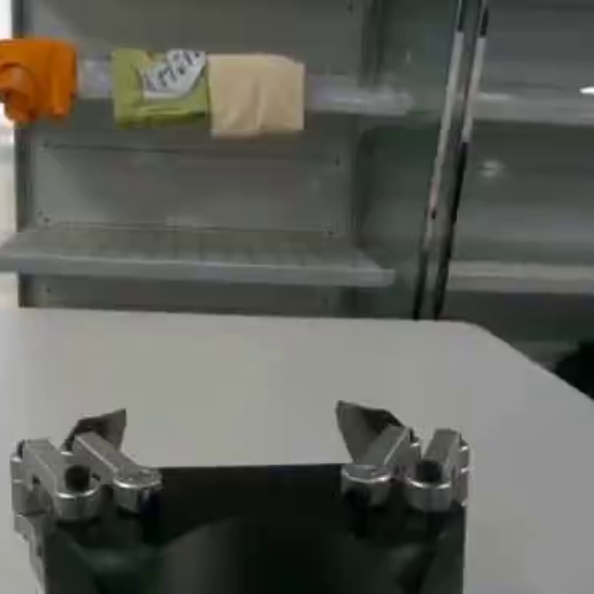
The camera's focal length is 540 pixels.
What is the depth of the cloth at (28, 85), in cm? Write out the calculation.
Real size ≈ 15.6 cm
Edge pixels: (28, 39), (28, 123)
Size in the image = 123 - 39 = 84 px
Depth = focal length · real size / size in the image = 540 · 15.6 / 84 = 100.3 cm
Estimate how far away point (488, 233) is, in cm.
152.4
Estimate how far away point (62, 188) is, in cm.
146.7
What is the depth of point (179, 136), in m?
1.43
